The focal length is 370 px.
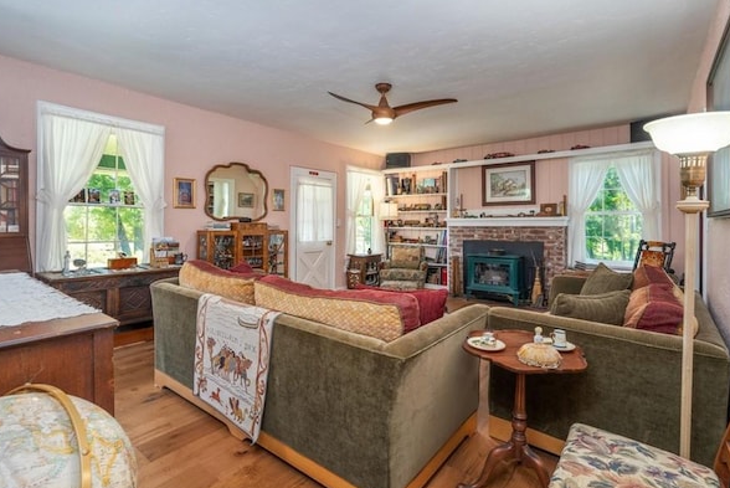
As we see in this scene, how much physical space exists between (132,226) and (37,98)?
1.41 m

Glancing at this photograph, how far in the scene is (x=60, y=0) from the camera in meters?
2.32

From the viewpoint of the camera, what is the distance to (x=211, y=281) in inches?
93.7

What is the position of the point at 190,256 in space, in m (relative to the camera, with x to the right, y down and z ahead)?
(-2.16, 0.15, 4.51)

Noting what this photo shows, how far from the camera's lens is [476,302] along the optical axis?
589 centimetres

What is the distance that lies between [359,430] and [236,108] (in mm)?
4132

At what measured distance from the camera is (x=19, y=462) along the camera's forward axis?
81cm

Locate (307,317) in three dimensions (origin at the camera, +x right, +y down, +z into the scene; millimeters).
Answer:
(-288, 364, 1819)

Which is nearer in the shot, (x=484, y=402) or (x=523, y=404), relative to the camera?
(x=523, y=404)

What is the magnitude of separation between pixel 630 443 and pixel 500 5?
2478 mm

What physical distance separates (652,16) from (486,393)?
9.46 ft

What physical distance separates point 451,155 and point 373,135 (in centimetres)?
177

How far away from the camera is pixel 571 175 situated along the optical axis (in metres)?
5.51

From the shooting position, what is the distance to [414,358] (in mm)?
1484

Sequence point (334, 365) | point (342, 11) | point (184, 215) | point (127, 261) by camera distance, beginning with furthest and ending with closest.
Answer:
point (184, 215) > point (127, 261) > point (342, 11) > point (334, 365)

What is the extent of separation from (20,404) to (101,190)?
139 inches

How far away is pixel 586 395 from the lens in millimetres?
1845

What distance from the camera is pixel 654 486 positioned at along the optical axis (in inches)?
44.4

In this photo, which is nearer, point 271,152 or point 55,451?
point 55,451

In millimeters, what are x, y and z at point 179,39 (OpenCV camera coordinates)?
(-1423, -1568, 2799)

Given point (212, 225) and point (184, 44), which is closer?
point (184, 44)

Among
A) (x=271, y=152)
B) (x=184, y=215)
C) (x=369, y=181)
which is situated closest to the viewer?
(x=184, y=215)

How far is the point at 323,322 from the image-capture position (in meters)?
1.76
